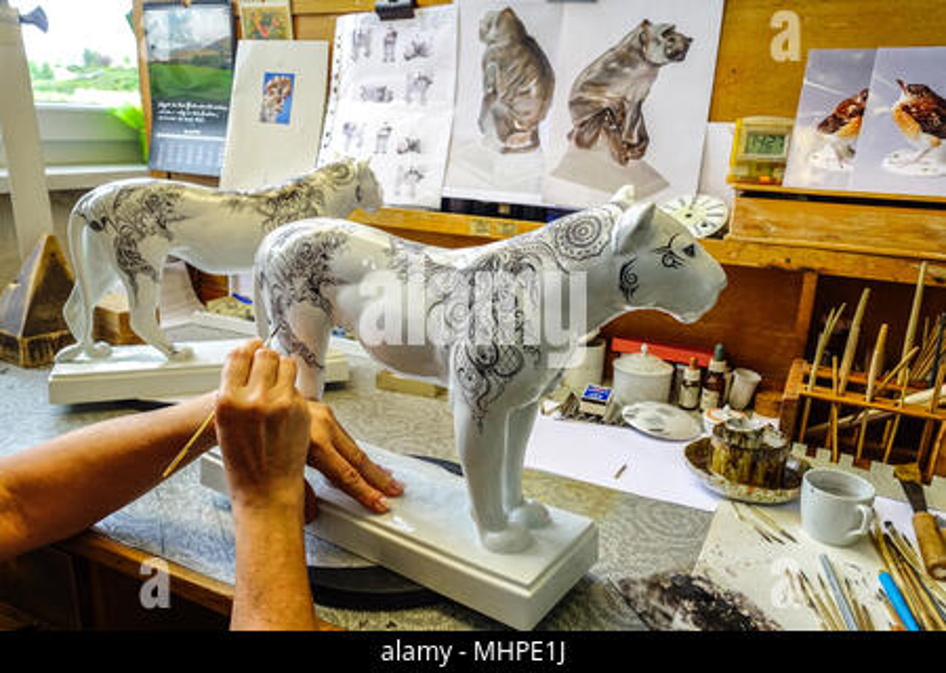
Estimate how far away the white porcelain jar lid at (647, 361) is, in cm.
123.9
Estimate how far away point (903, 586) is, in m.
0.721
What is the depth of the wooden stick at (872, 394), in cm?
91.9
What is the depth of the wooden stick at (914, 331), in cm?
93.9
